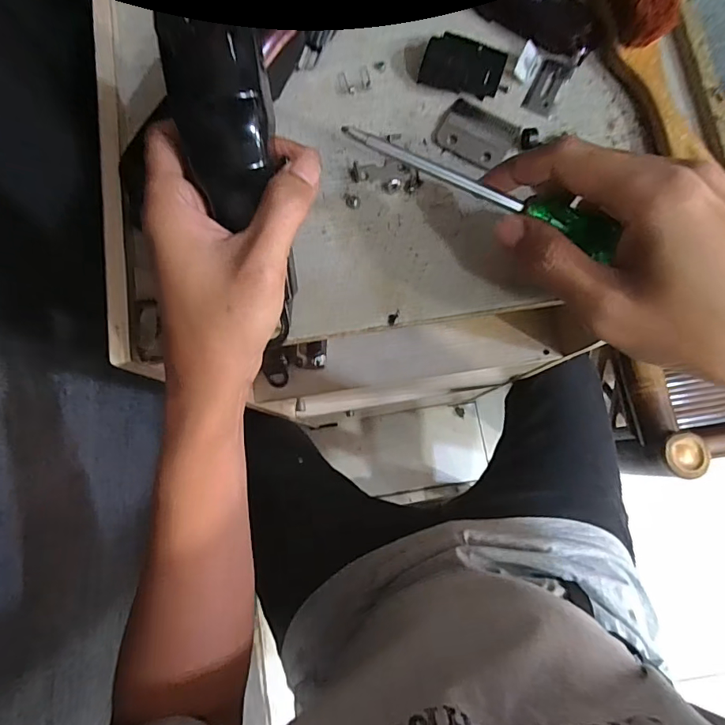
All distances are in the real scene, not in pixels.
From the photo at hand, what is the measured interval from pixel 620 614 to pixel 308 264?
0.48m

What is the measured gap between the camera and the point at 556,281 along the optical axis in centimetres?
21.7

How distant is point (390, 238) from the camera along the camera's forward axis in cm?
29.6

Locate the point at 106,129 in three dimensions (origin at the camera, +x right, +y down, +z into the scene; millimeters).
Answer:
(-165, -151, 300)

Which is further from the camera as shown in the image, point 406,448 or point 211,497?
point 406,448

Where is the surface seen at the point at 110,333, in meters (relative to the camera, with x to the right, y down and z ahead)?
(-0.150, -0.017, 0.276)

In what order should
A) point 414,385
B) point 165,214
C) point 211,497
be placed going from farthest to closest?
point 414,385
point 211,497
point 165,214

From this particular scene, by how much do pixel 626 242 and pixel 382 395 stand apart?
64.9cm

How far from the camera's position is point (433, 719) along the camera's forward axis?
0.26 meters

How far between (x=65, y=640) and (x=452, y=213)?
1.777 ft

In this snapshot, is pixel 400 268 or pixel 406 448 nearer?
pixel 400 268

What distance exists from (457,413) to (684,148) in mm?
905

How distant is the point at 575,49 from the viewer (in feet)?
0.98

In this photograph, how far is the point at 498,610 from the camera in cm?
39.3

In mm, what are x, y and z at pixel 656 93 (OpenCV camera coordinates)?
(182, -167, 288)

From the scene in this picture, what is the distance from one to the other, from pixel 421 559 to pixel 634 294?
405 millimetres

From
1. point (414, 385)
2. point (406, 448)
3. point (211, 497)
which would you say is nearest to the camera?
point (211, 497)

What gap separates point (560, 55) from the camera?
1.008ft

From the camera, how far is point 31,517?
452 millimetres

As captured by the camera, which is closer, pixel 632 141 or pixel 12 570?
pixel 632 141

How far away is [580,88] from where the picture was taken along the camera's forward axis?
0.31 meters

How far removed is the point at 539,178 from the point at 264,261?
5.26 inches

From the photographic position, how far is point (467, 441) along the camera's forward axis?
1144 mm
